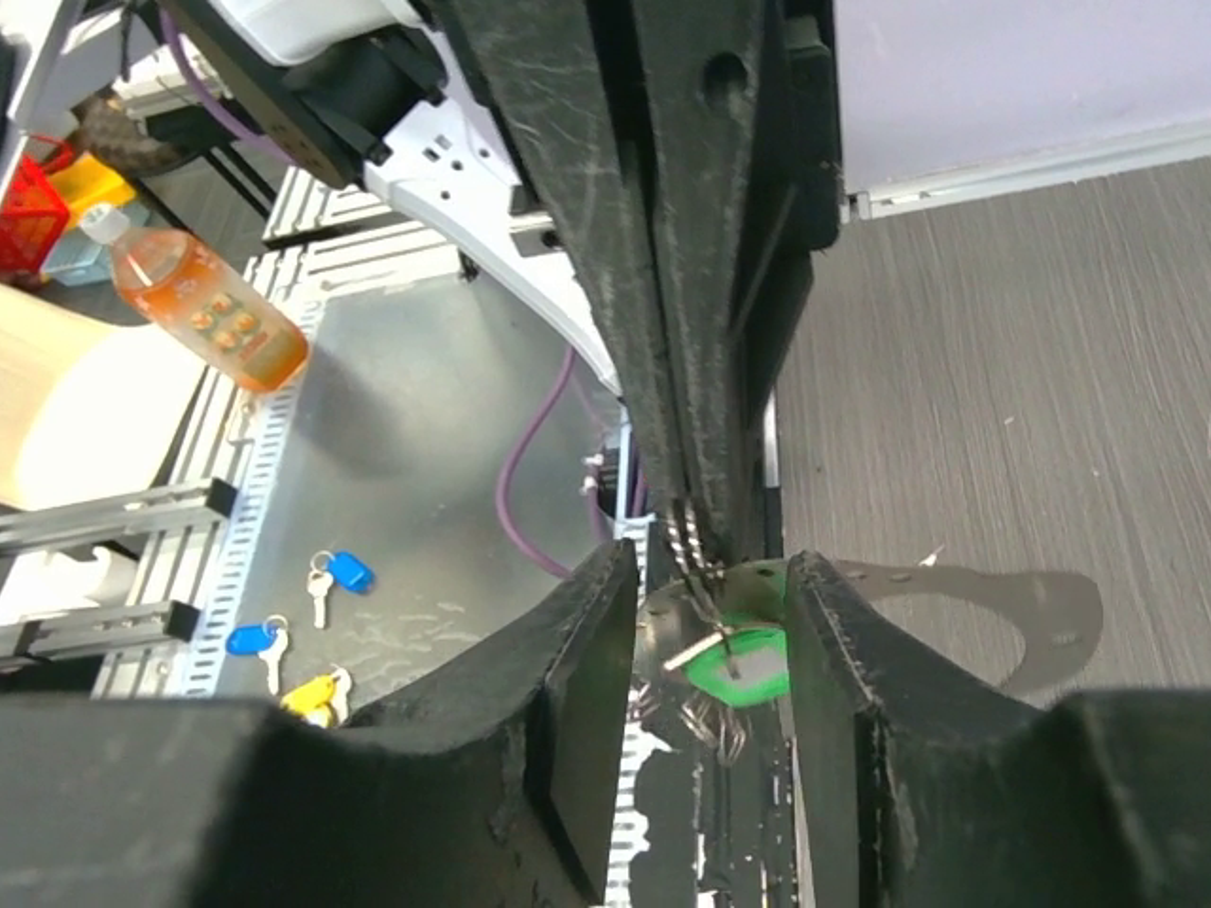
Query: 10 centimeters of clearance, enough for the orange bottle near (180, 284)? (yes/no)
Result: Yes
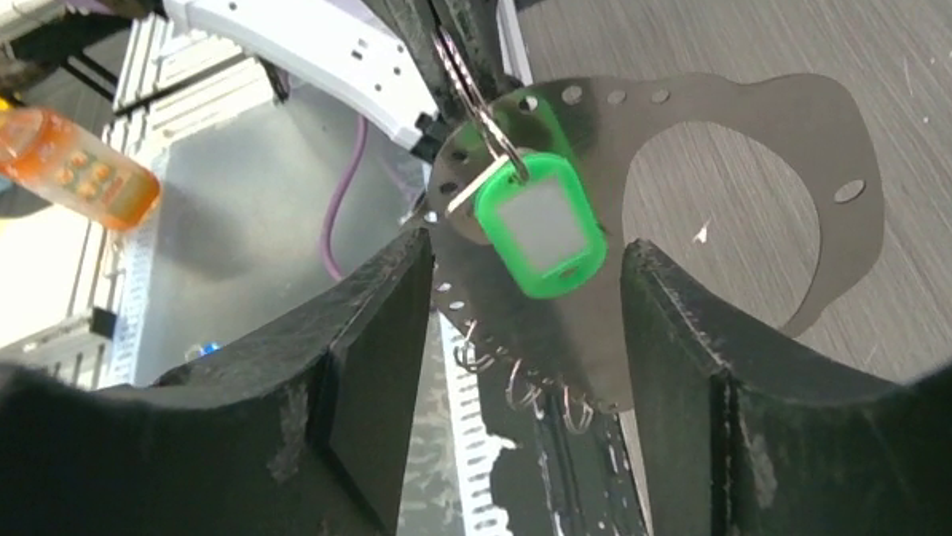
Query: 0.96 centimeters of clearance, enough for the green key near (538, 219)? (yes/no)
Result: No
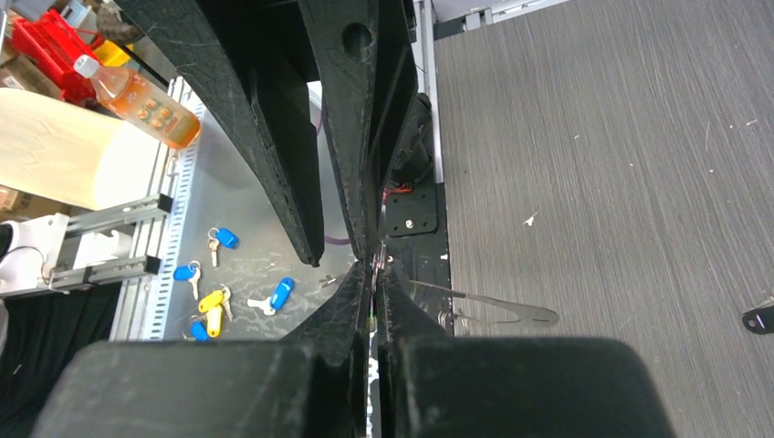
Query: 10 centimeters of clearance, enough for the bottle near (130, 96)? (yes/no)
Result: Yes
